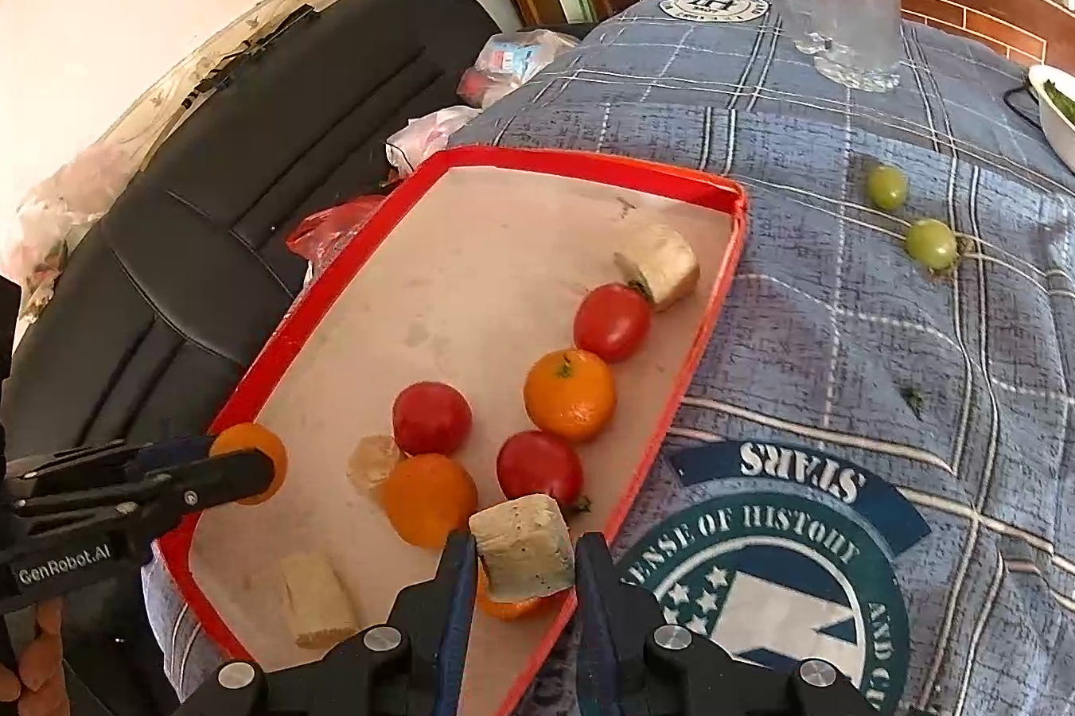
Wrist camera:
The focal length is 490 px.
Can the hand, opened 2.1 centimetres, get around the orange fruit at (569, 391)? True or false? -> false
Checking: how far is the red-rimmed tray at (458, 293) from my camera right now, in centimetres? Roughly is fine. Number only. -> 25
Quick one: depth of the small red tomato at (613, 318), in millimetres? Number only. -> 188
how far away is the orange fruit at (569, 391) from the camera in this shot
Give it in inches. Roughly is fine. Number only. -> 7
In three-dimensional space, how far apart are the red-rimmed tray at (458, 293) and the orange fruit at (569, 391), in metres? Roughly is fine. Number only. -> 0.11
